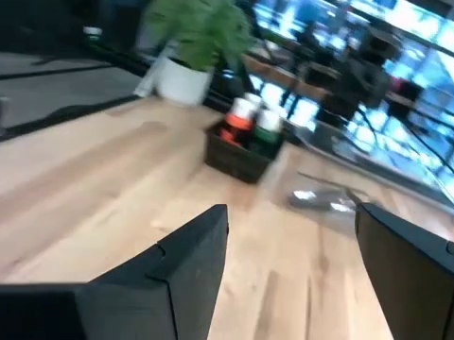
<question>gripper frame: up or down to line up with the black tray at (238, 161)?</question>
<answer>It's down in the gripper's frame.</answer>
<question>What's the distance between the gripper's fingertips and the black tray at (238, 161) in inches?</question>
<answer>My estimate: 13.2 inches.</answer>
